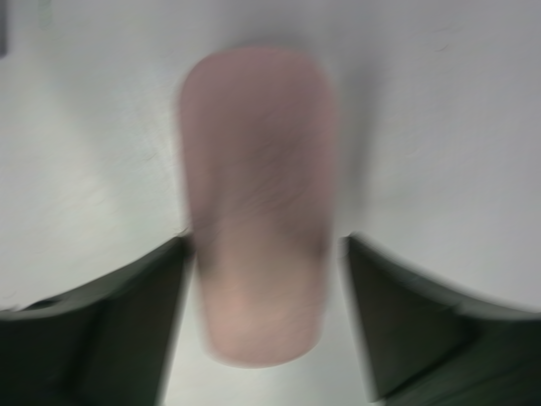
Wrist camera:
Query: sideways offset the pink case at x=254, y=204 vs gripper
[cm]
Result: Probably 0.4 centimetres left.
